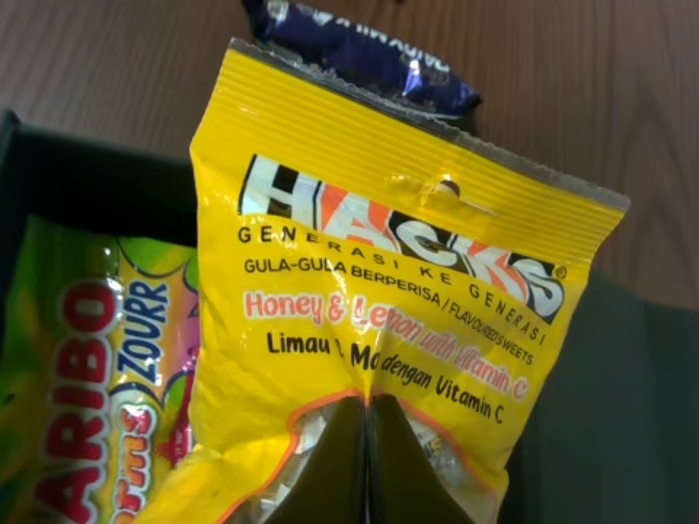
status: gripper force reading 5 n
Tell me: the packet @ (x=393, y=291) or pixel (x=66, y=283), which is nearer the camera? packet @ (x=393, y=291)
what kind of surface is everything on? a brown wooden surface
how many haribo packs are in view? just one
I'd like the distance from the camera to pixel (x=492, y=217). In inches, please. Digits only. 5
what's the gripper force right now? the gripper force is reading 5 n.
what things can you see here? a yellow hacks sweets bag, a haribo pack, a dark blue wrapper, a dark box and gripper fingers
